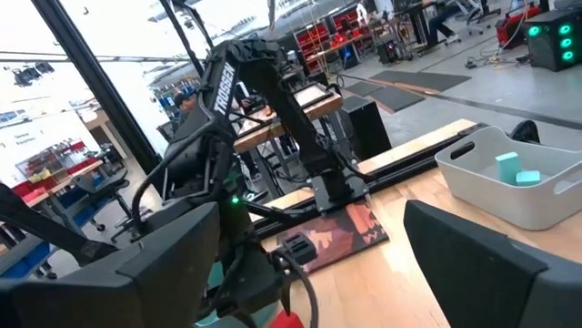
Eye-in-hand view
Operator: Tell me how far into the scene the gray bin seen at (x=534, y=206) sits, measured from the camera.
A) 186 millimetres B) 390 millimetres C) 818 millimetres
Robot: B
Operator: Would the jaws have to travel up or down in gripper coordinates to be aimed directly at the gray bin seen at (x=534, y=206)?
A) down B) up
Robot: A
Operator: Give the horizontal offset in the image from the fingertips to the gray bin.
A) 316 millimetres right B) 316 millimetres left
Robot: A
